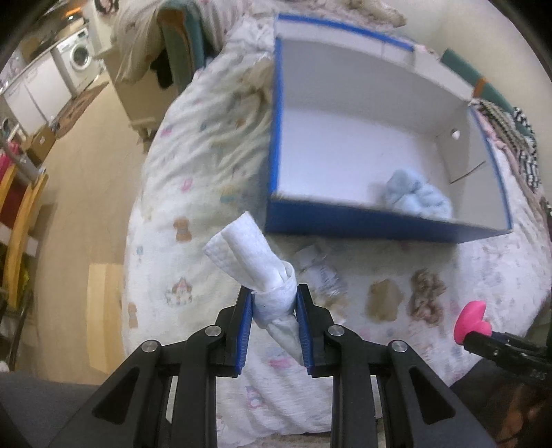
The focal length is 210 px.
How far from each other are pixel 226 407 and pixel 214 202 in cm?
22.4

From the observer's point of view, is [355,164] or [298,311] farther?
[355,164]

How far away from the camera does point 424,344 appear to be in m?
0.20

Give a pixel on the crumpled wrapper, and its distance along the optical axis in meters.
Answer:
(324, 275), 0.214 meters

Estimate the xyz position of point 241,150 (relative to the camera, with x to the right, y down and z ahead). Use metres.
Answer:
(-0.045, -0.118, 0.276)

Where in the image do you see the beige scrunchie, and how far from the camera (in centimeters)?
(424,293), 22.4 centimeters

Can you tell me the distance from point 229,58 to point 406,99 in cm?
37.6

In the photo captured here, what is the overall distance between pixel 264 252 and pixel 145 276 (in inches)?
6.64

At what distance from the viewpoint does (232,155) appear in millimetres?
276

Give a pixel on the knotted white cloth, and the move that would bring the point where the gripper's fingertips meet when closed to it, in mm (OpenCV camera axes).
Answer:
(262,272), offset (-5, -17, -28)

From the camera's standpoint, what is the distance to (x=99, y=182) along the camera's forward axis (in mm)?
792

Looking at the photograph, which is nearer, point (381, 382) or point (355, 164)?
point (381, 382)

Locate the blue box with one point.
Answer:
[345, 222]

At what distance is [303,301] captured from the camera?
0.10 metres

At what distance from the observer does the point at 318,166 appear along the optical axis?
0.27 meters

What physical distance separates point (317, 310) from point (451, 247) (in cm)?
31.5

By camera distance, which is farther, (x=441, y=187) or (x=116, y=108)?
(x=116, y=108)

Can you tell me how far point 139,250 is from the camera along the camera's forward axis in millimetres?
210

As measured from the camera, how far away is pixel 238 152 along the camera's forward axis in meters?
0.28

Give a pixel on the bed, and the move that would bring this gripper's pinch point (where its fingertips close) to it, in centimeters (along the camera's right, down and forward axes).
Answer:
(193, 165), offset (-11.0, -13.0, 13.4)

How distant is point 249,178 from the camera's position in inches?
9.91

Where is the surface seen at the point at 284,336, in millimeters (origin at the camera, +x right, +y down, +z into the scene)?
(6, 54, 104)
